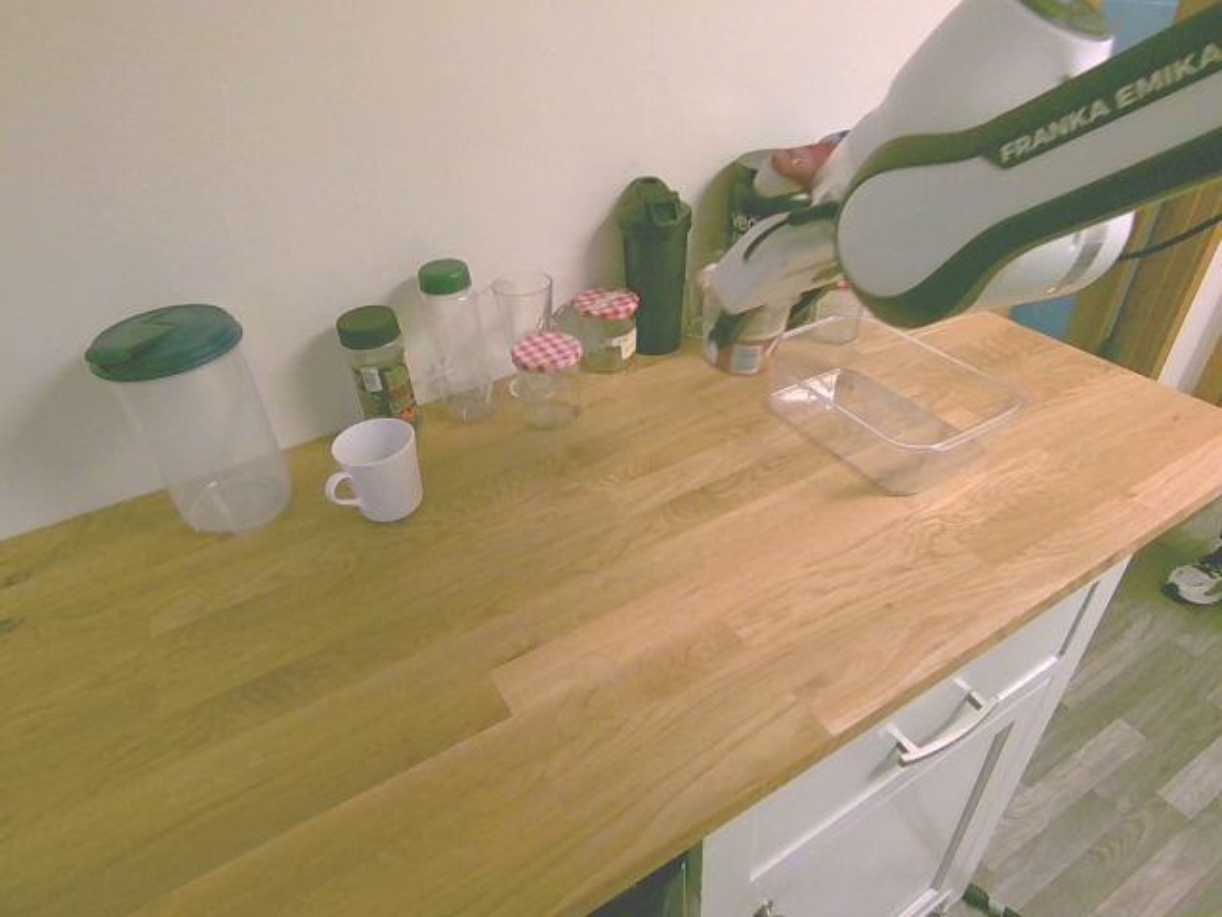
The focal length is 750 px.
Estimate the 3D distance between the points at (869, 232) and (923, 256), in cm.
3.3
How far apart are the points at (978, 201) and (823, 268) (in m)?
0.232
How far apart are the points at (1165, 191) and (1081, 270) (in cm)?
12.4
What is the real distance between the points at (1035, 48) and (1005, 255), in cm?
13.4
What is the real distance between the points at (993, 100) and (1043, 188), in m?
0.126
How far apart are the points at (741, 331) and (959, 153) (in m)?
0.308
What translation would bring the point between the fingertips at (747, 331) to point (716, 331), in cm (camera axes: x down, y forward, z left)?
0.4, -2.2, 3.2
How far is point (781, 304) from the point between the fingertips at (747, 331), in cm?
4.0
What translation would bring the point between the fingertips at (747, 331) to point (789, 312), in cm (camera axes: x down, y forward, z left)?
-1.6, -1.0, -3.7
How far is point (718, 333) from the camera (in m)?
0.686
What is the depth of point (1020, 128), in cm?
33.7
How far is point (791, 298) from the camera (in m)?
0.693
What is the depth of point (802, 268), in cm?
56.7
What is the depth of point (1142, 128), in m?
0.302
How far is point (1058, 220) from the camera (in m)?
0.335
